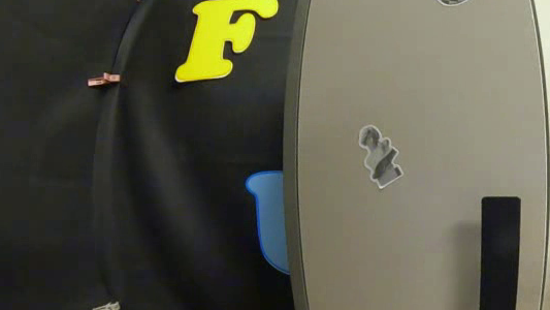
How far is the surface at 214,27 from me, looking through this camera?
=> 110 cm
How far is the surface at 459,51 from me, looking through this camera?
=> 29 cm
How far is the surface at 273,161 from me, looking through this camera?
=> 101 cm
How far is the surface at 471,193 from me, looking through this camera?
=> 27 cm
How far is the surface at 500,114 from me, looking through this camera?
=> 26 cm
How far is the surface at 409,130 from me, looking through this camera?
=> 32 cm
